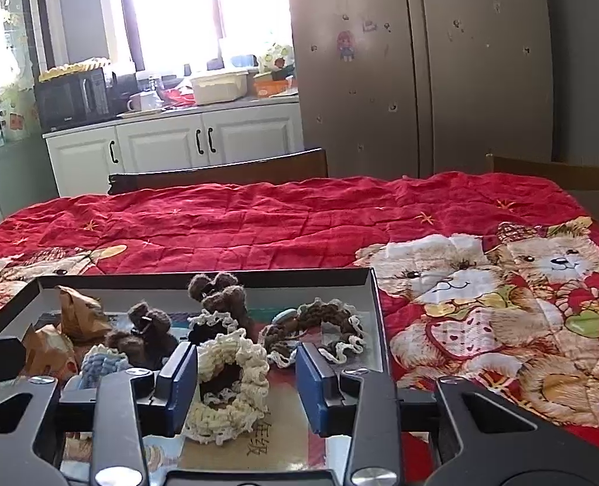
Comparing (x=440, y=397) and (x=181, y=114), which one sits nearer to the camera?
(x=440, y=397)

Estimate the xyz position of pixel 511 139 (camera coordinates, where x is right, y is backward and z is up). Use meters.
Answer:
(0.746, -1.366, 0.356)

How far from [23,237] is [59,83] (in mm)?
1678

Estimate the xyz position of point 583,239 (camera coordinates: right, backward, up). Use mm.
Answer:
(322, -417, 4)

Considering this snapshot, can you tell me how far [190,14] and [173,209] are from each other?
1.93 m

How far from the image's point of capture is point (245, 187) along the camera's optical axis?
25.99 inches

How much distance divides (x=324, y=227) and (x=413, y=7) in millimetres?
1089

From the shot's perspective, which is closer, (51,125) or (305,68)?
(305,68)

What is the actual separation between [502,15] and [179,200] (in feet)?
4.10

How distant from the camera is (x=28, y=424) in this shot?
0.198 ft

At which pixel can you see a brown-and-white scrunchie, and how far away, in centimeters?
[315,320], 32.8 centimeters

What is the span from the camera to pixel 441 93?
134.1 cm

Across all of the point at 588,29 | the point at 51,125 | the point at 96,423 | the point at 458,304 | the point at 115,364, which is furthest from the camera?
the point at 51,125

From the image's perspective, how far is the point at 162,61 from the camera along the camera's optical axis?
7.208 ft

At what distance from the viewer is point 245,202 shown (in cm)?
62.0

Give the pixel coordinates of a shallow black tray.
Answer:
[374, 311]

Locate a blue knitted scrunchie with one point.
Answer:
[99, 367]

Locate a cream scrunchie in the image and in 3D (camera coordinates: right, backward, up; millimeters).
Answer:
(235, 391), at (-39, -266, -95)

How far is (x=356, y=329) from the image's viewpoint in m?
0.30

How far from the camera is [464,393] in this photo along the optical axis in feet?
0.27

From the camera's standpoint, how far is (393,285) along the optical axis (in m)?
0.39
